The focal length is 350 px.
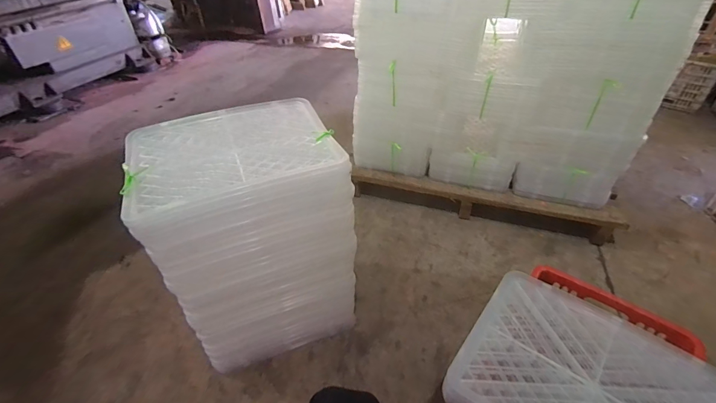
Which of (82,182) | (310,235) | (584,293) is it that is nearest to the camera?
(310,235)

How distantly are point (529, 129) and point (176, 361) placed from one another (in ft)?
4.25

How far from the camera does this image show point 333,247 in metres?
0.83

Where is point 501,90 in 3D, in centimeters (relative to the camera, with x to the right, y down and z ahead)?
(47.4, -36.7, 115.6)

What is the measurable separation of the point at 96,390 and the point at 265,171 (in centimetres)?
78.5

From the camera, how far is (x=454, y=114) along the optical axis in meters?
1.21

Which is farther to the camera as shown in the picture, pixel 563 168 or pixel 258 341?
pixel 563 168

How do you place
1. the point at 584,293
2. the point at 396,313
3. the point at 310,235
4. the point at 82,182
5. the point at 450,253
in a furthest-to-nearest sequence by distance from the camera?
the point at 82,182
the point at 450,253
the point at 396,313
the point at 584,293
the point at 310,235

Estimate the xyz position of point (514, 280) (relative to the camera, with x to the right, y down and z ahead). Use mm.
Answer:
(338, 170, 760)

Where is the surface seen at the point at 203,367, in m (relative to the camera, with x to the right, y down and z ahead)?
(-0.428, 0.460, 0.975)

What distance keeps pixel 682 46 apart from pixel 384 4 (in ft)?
2.66

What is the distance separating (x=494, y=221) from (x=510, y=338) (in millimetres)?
779

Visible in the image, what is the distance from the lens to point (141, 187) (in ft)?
2.14

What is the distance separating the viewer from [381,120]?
1.31 m

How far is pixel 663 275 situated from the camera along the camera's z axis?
3.896ft

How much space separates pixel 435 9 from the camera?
1059 millimetres

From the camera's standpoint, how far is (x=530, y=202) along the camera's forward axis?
1.32 m

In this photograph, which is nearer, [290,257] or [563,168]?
[290,257]

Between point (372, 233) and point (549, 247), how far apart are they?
650 millimetres

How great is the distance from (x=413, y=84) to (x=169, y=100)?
1.79m

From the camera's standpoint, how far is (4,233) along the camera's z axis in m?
1.52

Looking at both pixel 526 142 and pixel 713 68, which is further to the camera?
pixel 713 68

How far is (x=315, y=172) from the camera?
0.68m
